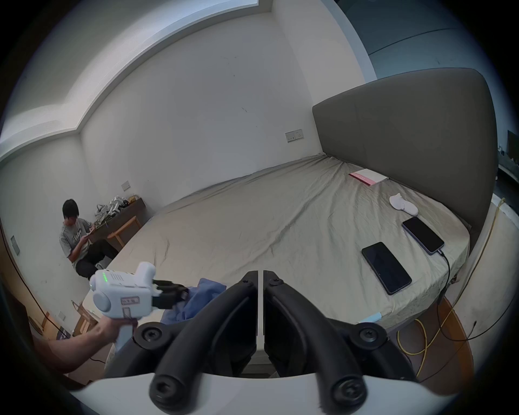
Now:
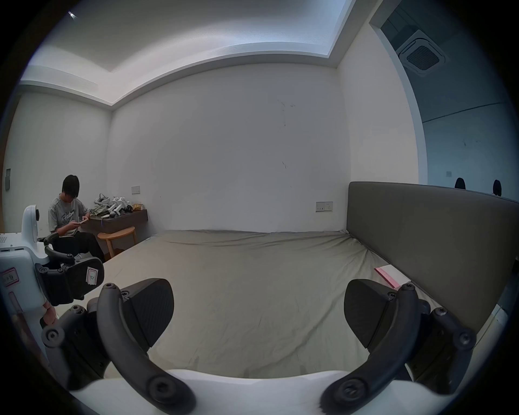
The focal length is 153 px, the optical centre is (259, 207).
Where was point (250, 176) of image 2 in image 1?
[217, 130]
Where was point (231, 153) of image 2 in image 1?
[194, 117]
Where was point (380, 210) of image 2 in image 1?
[341, 120]
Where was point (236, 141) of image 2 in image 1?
[195, 105]
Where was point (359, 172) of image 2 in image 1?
[317, 95]
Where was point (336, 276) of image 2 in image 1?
[310, 186]
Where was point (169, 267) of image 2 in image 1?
[169, 228]
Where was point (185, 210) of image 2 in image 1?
[173, 182]
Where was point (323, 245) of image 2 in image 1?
[299, 168]
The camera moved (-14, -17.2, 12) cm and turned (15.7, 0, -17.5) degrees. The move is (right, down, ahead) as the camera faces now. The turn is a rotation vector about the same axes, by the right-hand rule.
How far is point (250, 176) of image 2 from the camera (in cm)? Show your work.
In image 1: (217, 130)
Lens distortion: too large to triangulate
Depth ~ 141.2 cm
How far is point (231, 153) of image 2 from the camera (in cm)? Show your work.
In image 1: (194, 117)
Lens distortion: too large to triangulate
Depth ~ 139.0 cm
